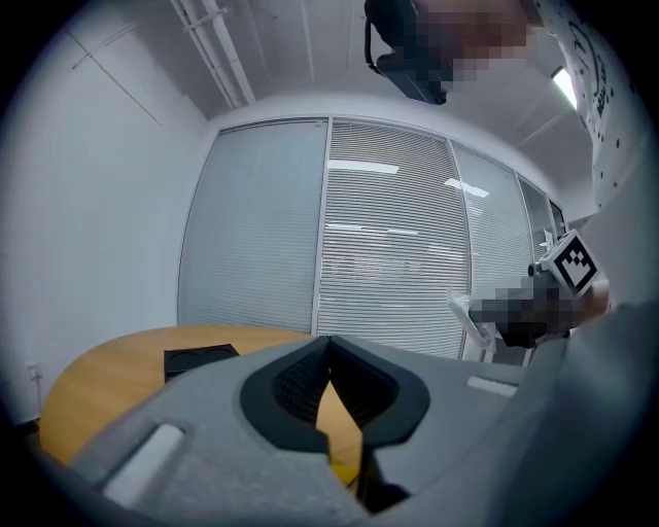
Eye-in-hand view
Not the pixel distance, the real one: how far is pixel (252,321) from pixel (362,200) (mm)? 1086mm
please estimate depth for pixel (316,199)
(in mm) 1004mm
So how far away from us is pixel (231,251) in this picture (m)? 0.970m
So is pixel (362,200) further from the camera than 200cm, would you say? no
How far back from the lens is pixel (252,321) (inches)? 36.0in
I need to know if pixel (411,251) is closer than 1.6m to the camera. yes
